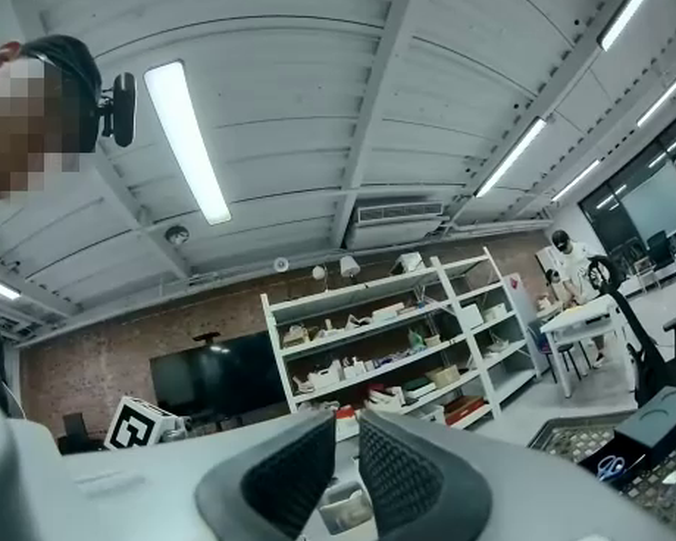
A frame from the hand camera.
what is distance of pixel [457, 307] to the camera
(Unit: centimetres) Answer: Around 223.6 centimetres.
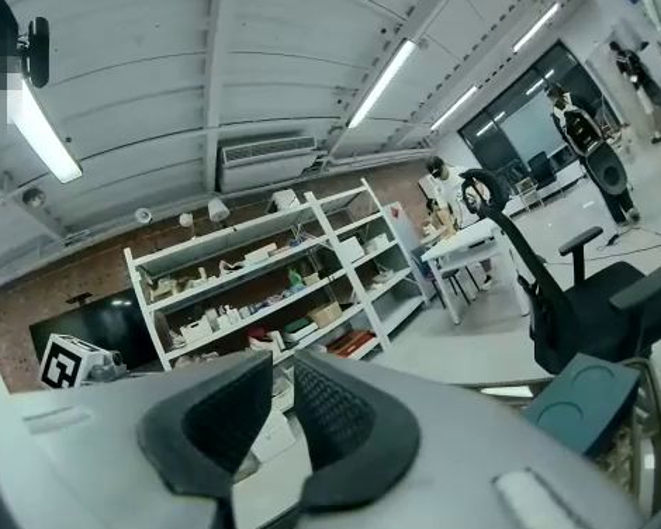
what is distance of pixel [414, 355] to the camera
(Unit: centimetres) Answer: Around 193.5 centimetres.
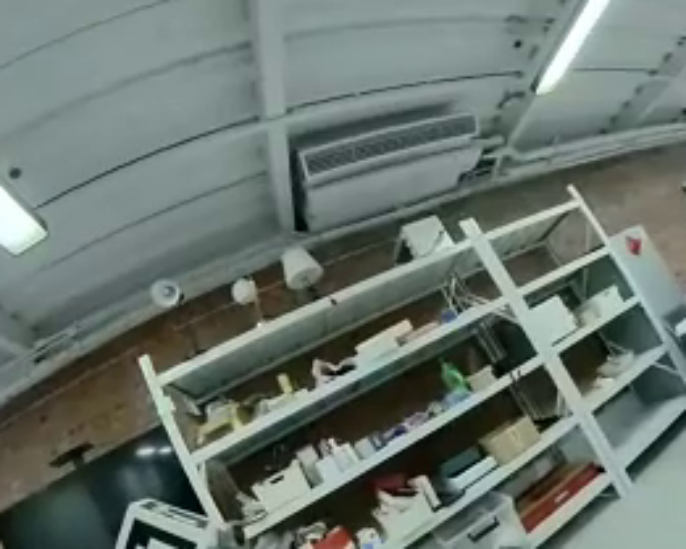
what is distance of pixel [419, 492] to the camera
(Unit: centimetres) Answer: Around 168.2 centimetres.
